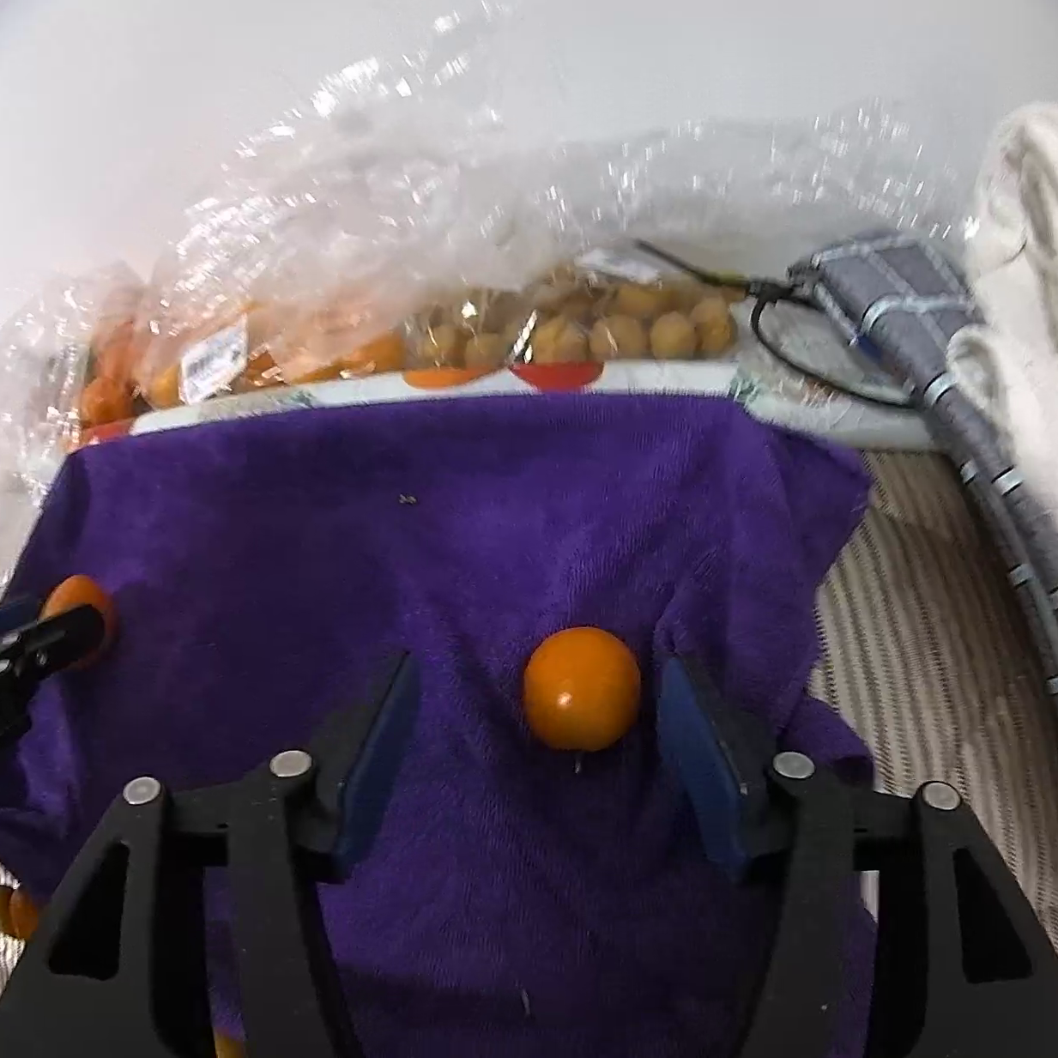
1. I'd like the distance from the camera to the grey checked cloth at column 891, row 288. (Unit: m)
0.171 meters
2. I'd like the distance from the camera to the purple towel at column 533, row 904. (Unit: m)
0.114 meters
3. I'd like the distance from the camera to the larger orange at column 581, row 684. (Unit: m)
0.126 meters
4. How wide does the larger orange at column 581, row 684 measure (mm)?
30 millimeters
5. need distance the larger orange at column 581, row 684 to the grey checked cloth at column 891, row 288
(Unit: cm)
20.1 centimeters
